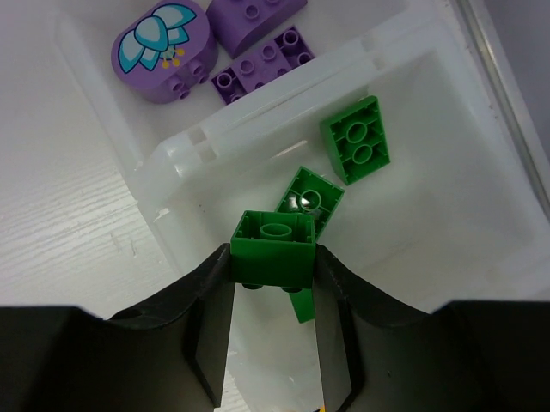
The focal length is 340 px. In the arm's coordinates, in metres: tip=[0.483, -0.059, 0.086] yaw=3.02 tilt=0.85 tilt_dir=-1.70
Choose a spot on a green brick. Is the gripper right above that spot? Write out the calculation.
Green brick: pixel (271, 242)
Going straight down, the gripper lands at: (272, 251)
Offset right in the image ≈ 0.000 m
Offset up in the image ≈ 0.006 m
Image right, in the arm's axes = (cos(yaw), sin(yaw)) = (cos(3.02), sin(3.02)) = (-0.993, 0.121)
Image up, in the arm's axes = (-sin(yaw), cos(yaw)) = (-0.121, -0.993)
Move = offset right × image right + offset up × image up = 0.000 × (-0.993, 0.121) + 0.006 × (-0.121, -0.993) = (-0.001, -0.006) m
Goal = tip + move = (0.483, -0.059) + (-0.001, -0.006) = (0.482, -0.065) m
Distance to move = √((-0.001)² + (-0.006)²) = 0.006 m
Lined up (within 0.02 m)? 0.006 < 0.02, so yes
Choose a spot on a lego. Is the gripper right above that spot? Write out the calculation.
Lego: pixel (354, 136)
Going straight down, the gripper lands at: (272, 251)
Offset right in the image ≈ 0.048 m
Offset up in the image ≈ 0.059 m
Image right, in the arm's axes = (cos(yaw), sin(yaw)) = (cos(3.02), sin(3.02)) = (-0.993, 0.121)
Image up, in the arm's axes = (-sin(yaw), cos(yaw)) = (-0.121, -0.993)
Move = offset right × image right + offset up × image up = 0.048 × (-0.993, 0.121) + 0.059 × (-0.121, -0.993) = (-0.055, -0.053) m
Goal = tip + move = (0.483, -0.059) + (-0.055, -0.053) = (0.428, -0.112) m
Distance to move = √((-0.055)² + (-0.053)²) = 0.076 m
Lined up (within 0.02 m)? 0.076 ≥ 0.02, so no
